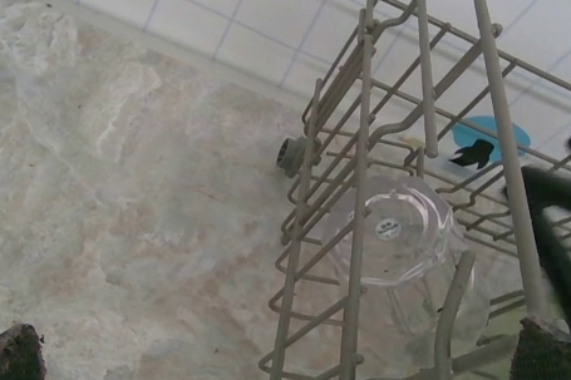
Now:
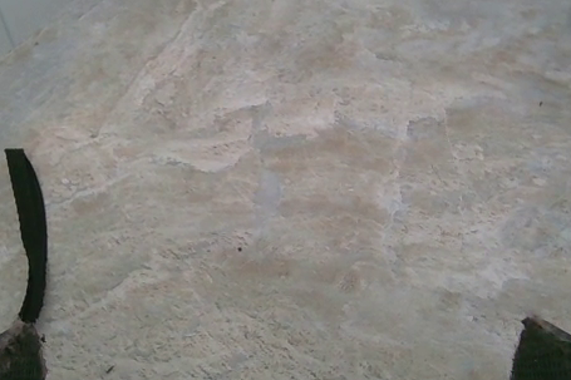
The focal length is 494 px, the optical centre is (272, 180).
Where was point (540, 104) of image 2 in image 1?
[215, 351]
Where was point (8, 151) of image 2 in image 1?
out of view
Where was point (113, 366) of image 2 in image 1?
out of view
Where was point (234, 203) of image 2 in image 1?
out of view
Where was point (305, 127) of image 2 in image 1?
hidden
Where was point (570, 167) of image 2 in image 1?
out of view
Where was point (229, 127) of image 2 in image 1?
out of view
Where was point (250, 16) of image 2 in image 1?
[2, 202]
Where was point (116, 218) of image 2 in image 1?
out of view
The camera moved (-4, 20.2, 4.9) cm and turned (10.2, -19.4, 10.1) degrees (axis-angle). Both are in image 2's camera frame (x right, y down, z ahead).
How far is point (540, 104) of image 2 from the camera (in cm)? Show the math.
Match in image 1: (215, 351)
Lens distortion: small
With the camera's turn undone = (215, 351) rotated by (-10.2, 19.4, -10.1) degrees = (430, 457)
Shift in y = 457 - 104 = 353 px
Pixels from centre = 457 - 180 = 277 px
Depth = (focal length * move down - pixels from centre * move ahead) / shift = (494 * 20.2 - 277 * 4.9) / 353 = (9978.8 - 1357.3) / 353 = 8621.5 / 353 = 24.4 cm
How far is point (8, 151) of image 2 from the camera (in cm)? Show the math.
Match in image 1: out of view, so can't triangulate
Depth by eye ≈ 21.4 cm
